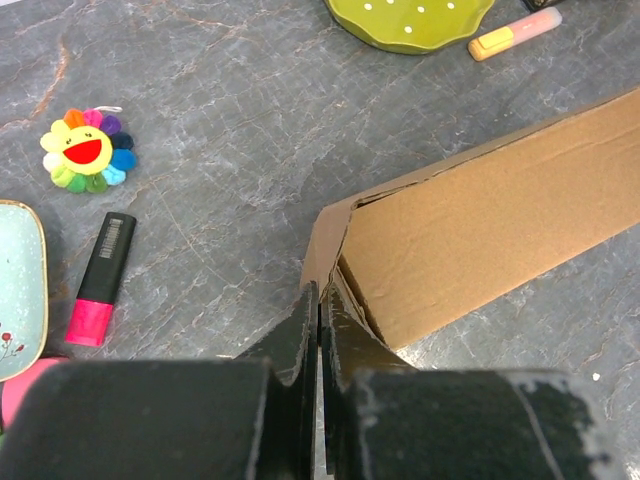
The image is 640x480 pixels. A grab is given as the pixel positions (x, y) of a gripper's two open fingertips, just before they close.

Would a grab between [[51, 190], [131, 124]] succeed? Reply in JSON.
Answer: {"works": true}

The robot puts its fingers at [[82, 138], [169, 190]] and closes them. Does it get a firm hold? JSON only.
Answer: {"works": false, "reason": "finger_hits_object"}

